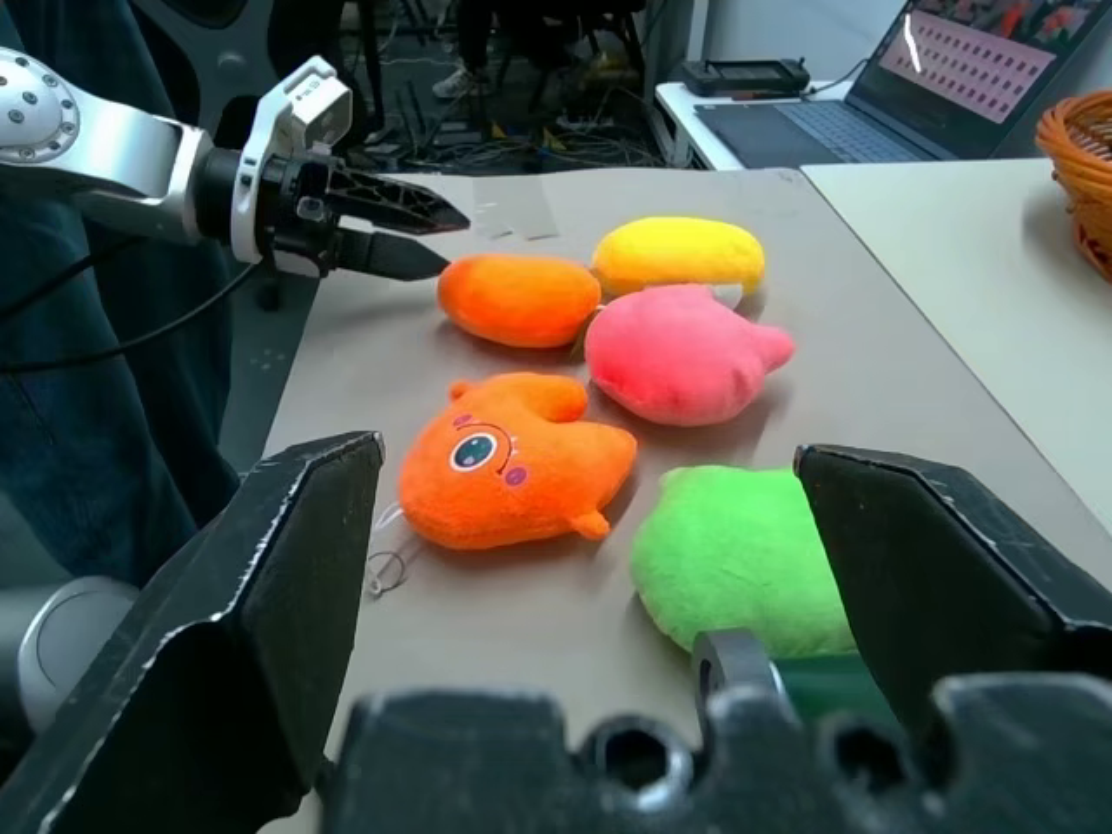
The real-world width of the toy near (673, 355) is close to 9.0 cm.
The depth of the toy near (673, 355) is 32.6 cm.
